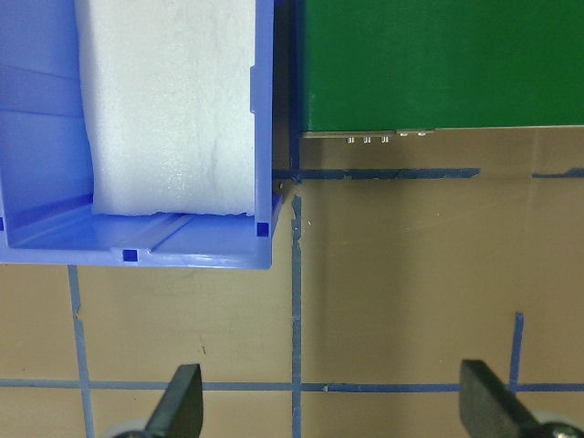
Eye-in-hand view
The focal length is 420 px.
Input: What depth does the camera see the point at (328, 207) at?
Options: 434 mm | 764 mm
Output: 434 mm
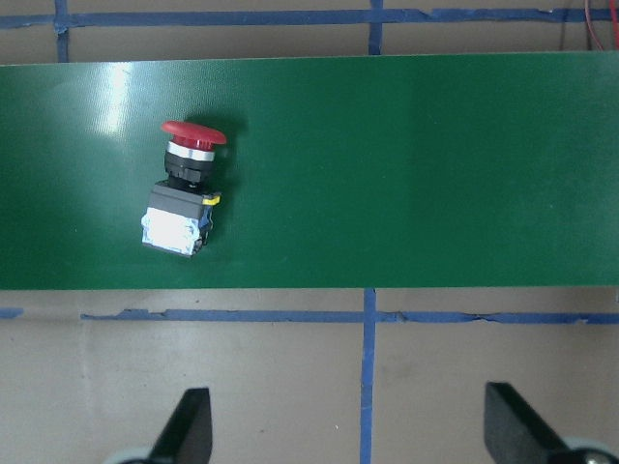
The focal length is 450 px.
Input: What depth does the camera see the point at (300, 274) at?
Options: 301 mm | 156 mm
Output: 301 mm
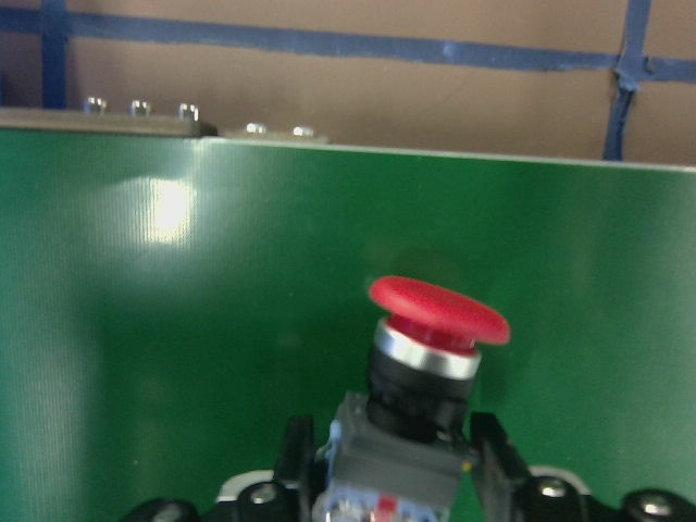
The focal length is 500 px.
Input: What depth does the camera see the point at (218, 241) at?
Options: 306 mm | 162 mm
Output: 162 mm
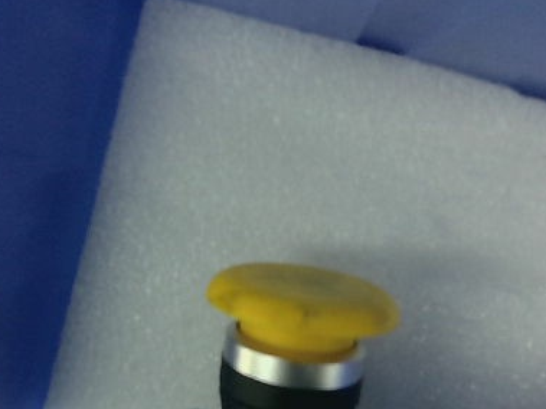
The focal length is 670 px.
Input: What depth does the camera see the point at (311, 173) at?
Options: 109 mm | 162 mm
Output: 162 mm
